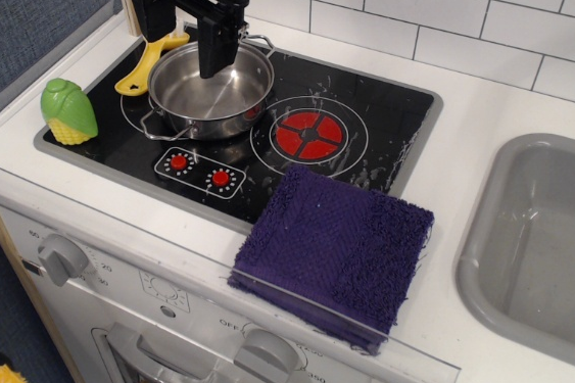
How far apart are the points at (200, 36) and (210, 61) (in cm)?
1.8
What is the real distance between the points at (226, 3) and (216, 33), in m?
0.021
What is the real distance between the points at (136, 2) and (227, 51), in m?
0.070
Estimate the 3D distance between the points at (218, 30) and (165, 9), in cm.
7.4
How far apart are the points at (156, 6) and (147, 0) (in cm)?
1.1
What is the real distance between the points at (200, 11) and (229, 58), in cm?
4.1
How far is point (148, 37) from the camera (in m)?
0.433
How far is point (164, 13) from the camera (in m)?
0.433
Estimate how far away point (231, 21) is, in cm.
37.6
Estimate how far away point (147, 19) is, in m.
0.423
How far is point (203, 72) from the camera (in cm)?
40.5
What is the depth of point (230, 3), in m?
0.362
